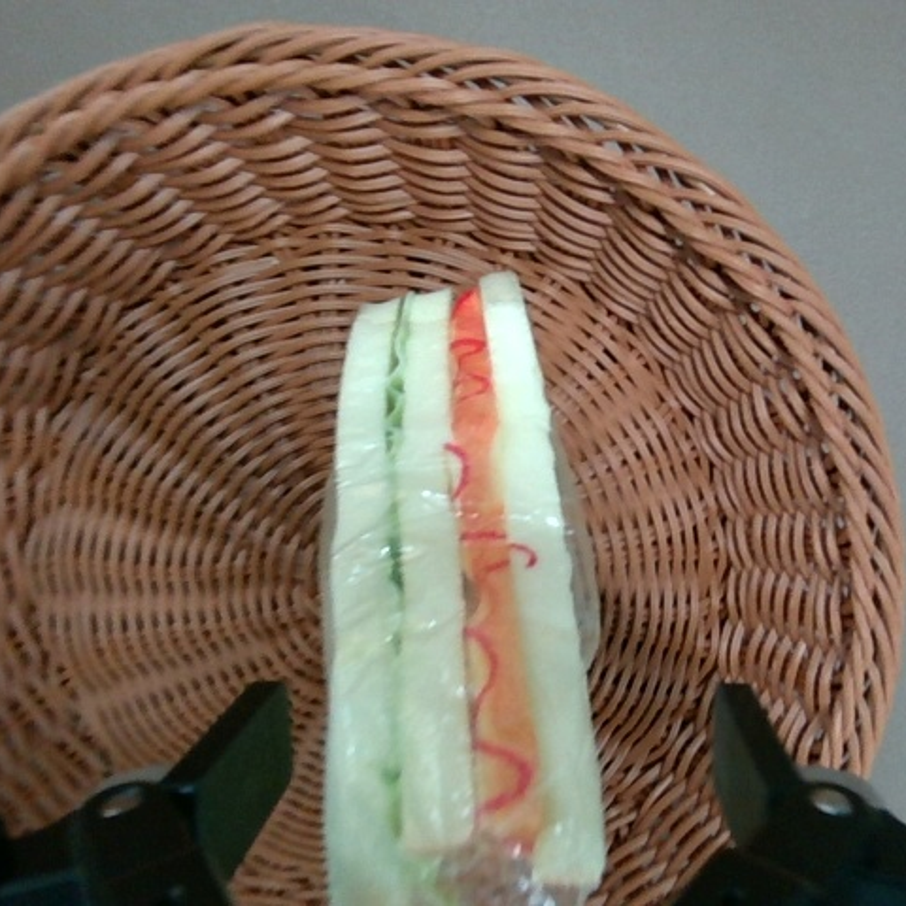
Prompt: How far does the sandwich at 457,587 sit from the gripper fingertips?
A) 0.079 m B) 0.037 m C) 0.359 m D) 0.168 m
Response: B)

